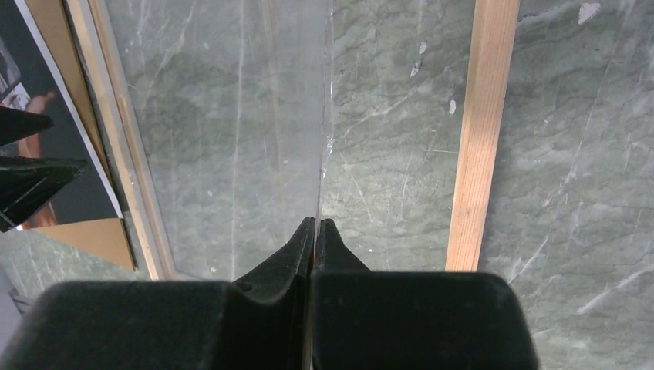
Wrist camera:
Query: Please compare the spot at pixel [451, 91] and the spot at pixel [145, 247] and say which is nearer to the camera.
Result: spot at pixel [451, 91]
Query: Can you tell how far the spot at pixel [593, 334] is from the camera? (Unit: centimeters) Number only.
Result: 21.5
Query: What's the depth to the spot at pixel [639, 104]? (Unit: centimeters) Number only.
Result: 16.4
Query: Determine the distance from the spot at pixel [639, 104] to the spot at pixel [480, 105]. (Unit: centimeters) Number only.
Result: 7.3
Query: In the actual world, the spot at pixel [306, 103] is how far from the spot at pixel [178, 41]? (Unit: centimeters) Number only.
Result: 12.2
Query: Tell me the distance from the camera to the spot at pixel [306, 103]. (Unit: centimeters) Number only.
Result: 24.0
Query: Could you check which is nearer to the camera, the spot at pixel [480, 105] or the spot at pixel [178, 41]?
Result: spot at pixel [480, 105]
